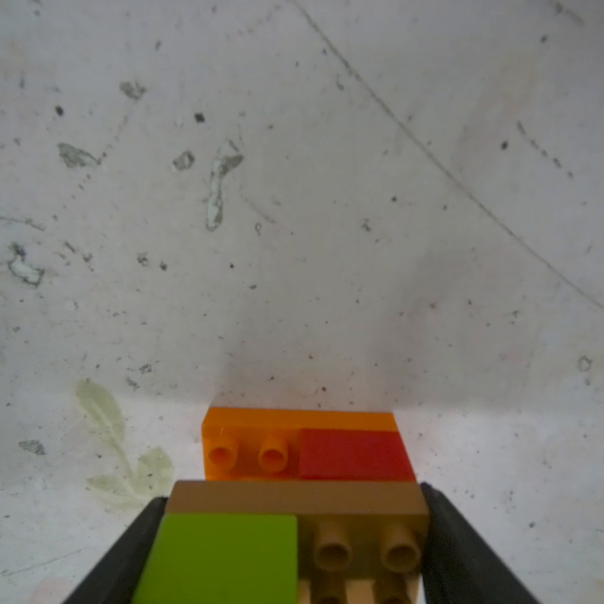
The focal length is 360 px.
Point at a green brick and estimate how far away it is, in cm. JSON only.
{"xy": [220, 559], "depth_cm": 7.4}
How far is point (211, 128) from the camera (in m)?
0.10
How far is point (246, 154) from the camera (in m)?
0.10
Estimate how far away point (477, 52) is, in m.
0.09
